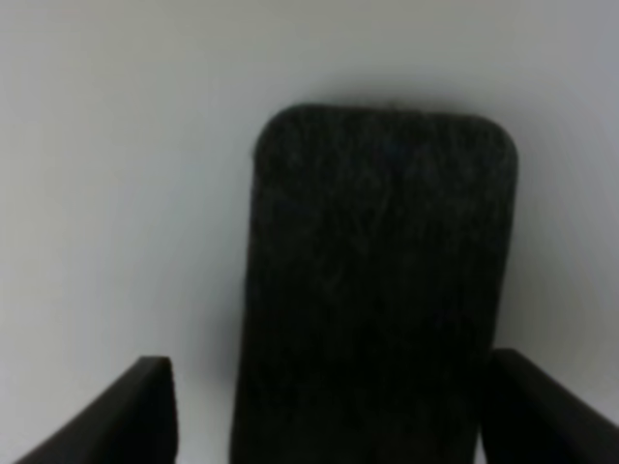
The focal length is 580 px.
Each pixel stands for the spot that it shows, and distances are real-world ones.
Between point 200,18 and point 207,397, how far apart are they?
0.291 ft

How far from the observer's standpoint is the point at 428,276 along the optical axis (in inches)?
4.35

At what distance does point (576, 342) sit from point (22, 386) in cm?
13.4

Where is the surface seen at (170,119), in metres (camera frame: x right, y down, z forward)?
(-0.031, -0.027, 0.133)

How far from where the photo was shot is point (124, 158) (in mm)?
136

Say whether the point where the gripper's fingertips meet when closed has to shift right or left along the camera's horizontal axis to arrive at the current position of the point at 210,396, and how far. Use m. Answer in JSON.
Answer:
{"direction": "left", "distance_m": 0.029}

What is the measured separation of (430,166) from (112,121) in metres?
0.074

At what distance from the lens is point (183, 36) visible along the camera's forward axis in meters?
0.130

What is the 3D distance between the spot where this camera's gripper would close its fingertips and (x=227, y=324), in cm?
3.3

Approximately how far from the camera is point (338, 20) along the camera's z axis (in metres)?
0.126

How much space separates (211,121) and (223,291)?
40 mm

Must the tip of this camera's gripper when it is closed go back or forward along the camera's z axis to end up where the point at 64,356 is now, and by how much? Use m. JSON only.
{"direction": "forward", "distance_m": 0.026}

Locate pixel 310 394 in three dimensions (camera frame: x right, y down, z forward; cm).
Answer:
(0.1, 3.1, 11.5)

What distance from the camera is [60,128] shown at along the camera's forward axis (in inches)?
5.34

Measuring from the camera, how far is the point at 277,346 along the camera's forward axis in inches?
4.47

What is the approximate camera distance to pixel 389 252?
0.110 meters

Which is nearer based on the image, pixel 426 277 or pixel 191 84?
pixel 426 277

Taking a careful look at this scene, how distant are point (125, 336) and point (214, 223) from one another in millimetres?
36

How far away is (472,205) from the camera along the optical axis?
0.357 ft

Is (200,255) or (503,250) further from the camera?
(200,255)

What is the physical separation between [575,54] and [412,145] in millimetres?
45

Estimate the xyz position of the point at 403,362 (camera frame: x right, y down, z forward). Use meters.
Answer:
(0.018, 0.024, 0.113)

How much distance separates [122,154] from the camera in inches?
5.33

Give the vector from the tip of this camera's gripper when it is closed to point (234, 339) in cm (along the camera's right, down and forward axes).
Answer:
(-2.2, -0.6, 2.1)

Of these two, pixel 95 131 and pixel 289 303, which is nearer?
pixel 289 303
